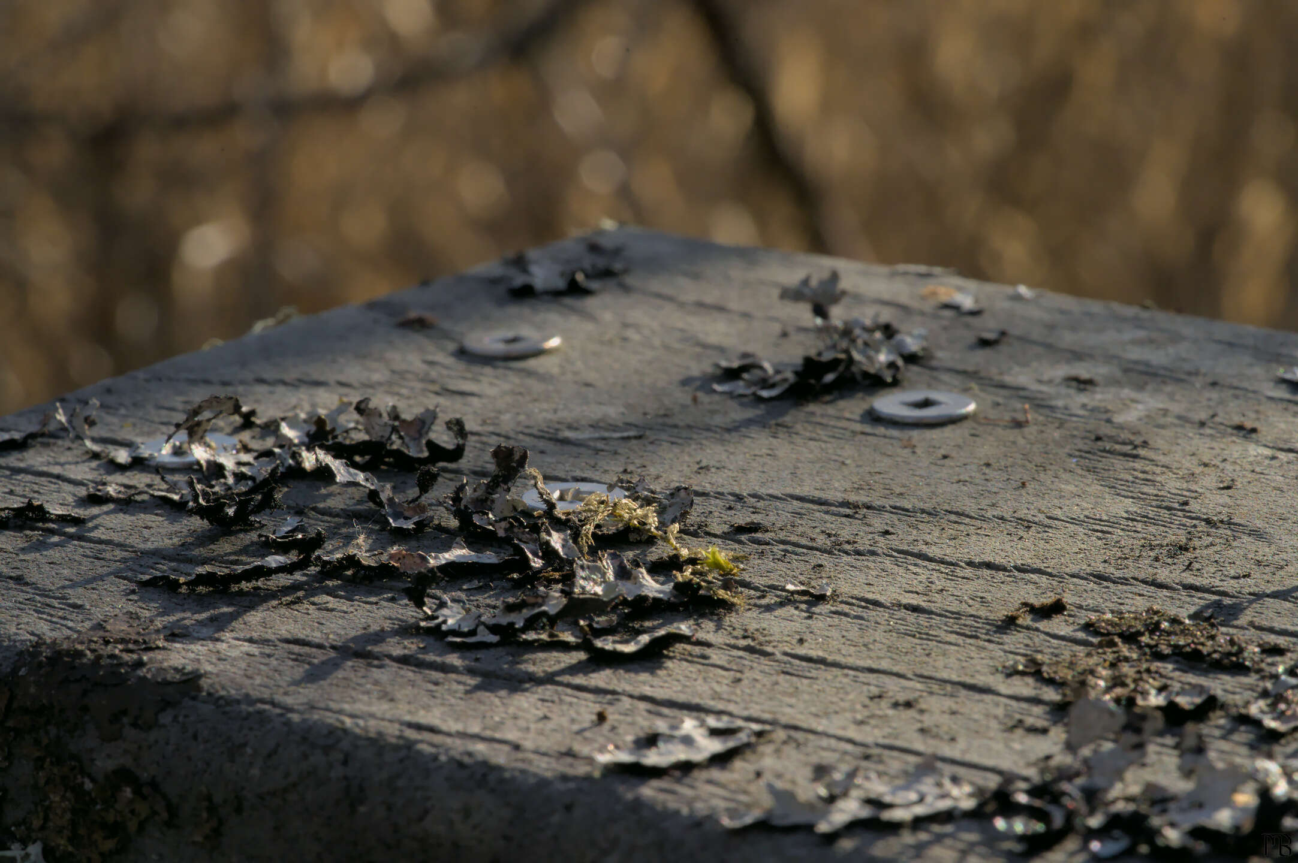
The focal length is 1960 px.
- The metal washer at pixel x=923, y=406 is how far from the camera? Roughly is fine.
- about 9 in
